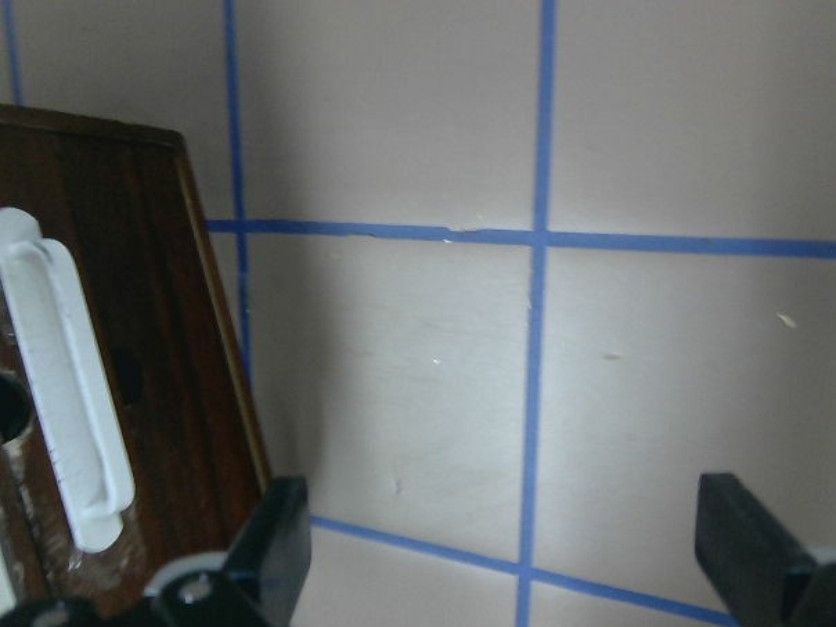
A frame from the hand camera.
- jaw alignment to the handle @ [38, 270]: Left: 25 cm and up: 3 cm.
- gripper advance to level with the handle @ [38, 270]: 21 cm.
